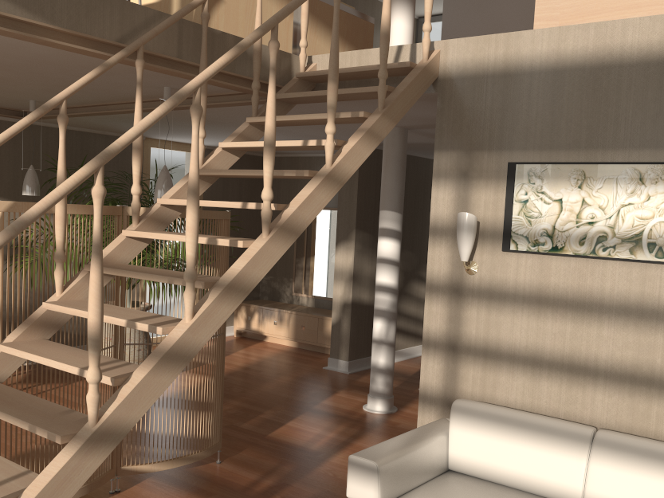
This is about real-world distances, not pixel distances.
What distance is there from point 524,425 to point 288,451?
2031mm

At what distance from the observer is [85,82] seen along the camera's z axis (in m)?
3.42

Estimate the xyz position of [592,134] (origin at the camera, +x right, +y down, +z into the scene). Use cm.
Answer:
(133, -59, 360)

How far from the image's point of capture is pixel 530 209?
3789 millimetres

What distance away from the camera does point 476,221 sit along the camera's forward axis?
3896mm

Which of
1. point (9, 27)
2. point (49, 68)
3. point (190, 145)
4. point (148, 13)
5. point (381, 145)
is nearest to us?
point (9, 27)

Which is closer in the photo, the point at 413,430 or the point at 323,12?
the point at 413,430

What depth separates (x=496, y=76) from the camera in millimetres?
3926

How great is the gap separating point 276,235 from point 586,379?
1792 mm

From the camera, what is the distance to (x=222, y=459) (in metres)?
4.67

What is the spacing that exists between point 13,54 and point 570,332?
3.49 m

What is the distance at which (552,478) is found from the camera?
3.22 m

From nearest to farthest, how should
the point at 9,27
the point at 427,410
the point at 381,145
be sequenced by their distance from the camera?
the point at 9,27
the point at 427,410
the point at 381,145

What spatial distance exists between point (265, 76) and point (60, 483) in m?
2.90

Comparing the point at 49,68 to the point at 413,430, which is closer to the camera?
the point at 413,430

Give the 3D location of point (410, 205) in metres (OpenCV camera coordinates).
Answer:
(0.91, -0.50, 8.14)

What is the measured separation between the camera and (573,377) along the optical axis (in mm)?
3661

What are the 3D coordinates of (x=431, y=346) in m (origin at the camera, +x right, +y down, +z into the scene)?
(0.59, 0.58, 4.19)

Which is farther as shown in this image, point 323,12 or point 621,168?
point 323,12

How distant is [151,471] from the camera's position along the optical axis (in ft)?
13.5

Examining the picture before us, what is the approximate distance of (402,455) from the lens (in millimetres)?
3248

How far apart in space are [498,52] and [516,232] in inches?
39.4

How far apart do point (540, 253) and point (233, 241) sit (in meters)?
1.67
